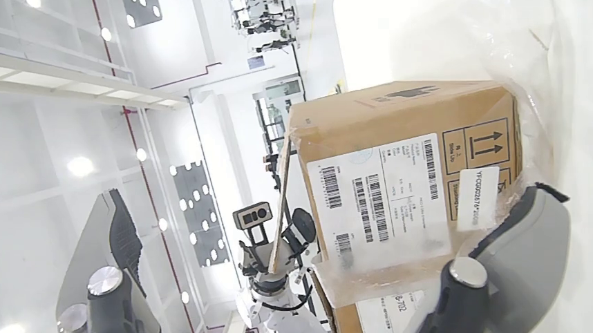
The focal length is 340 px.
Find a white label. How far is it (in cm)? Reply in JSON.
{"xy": [478, 184], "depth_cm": 25.4}
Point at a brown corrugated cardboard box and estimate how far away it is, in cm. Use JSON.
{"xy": [432, 131], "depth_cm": 24.4}
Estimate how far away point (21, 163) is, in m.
4.328
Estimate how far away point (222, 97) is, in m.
6.276
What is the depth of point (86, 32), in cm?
570.6
